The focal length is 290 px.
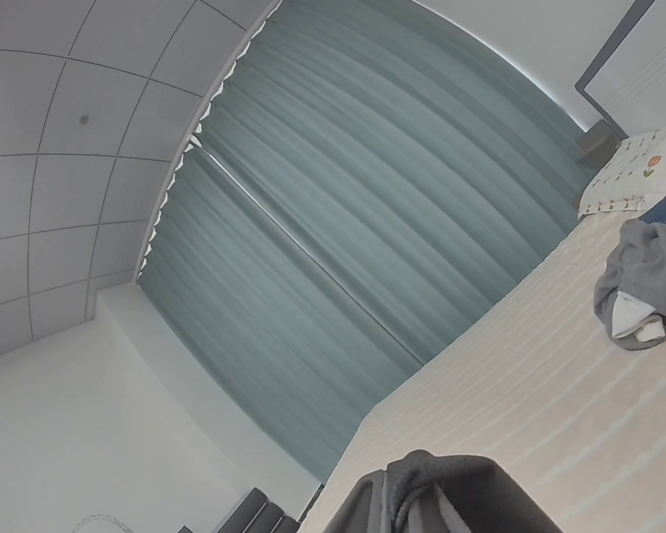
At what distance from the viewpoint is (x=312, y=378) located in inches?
84.32

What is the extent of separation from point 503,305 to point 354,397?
4.399 ft

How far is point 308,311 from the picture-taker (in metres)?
2.070

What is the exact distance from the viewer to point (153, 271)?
2819mm

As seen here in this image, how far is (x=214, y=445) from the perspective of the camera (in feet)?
6.942

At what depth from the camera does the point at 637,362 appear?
0.902 ft

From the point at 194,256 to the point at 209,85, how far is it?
1.404 m

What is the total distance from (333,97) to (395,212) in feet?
2.847

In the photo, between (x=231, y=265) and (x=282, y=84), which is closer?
(x=282, y=84)

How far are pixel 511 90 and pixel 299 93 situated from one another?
133.3 centimetres

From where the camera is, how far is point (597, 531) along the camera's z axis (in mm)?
143

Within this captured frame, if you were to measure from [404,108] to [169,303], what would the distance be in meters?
2.661

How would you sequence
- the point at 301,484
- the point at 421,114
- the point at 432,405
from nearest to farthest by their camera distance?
the point at 432,405 < the point at 421,114 < the point at 301,484

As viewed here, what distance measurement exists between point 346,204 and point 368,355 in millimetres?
1007

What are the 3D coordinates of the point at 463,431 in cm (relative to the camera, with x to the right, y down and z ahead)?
(30.9, 39.3, 57.6)

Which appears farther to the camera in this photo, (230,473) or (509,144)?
(230,473)

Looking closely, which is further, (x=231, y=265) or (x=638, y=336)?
(x=231, y=265)

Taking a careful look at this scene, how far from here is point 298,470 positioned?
2.316 meters

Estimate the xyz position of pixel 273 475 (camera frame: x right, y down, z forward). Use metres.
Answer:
(-0.601, 1.803, 2.163)

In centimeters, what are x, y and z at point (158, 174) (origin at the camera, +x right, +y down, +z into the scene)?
(-152.7, -83.2, 240.5)

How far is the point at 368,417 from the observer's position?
4.888ft

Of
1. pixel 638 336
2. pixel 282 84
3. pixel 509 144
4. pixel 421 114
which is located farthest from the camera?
pixel 282 84

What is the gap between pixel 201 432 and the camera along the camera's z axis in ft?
7.053
